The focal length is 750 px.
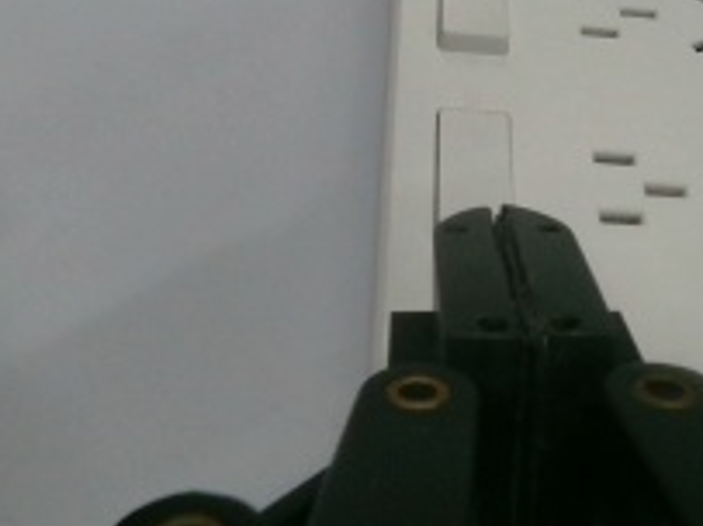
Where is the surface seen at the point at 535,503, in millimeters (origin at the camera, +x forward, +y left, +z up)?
(81, -20, -26)

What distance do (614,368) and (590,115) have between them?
0.08 metres

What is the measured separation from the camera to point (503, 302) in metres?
0.08

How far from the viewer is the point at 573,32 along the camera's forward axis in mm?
149

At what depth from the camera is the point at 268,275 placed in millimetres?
153

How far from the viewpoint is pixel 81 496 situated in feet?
0.44

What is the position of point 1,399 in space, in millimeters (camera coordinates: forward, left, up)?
(142, 63, -24)

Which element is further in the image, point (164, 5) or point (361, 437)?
point (164, 5)

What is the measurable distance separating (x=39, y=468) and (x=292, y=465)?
0.04 m

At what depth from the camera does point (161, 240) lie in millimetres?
156

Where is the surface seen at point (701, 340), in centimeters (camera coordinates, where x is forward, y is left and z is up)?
(12.1, -5.8, -1.3)

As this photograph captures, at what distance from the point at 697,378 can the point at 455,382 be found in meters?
0.02

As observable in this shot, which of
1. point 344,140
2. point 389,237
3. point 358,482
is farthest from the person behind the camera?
point 344,140

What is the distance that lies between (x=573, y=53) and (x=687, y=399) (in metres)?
0.10

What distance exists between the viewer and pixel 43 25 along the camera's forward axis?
181 mm

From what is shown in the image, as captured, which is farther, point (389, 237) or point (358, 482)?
point (389, 237)

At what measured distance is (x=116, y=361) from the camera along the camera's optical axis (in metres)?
0.14

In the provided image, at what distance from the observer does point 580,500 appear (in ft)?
0.26

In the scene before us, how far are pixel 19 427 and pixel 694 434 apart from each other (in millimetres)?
118

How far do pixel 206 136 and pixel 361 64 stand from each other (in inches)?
1.58

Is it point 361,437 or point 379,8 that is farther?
point 379,8

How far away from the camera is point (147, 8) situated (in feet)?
0.60

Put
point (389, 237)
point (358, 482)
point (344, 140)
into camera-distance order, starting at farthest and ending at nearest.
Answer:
1. point (344, 140)
2. point (389, 237)
3. point (358, 482)
